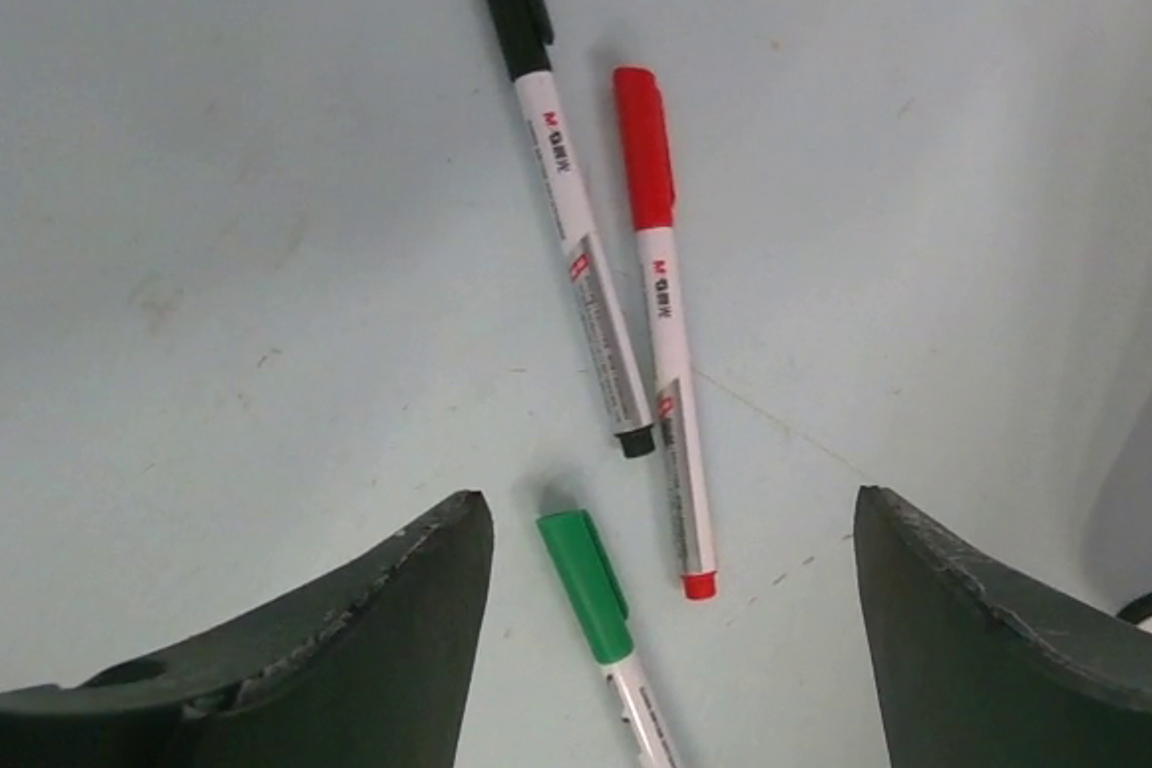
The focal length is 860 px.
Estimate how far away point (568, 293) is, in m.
0.224
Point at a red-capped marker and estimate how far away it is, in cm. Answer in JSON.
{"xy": [633, 82], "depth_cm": 22.1}
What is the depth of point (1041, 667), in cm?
7.5
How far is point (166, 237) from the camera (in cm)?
18.6
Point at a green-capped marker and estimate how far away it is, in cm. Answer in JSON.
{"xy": [570, 530], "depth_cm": 21.4}
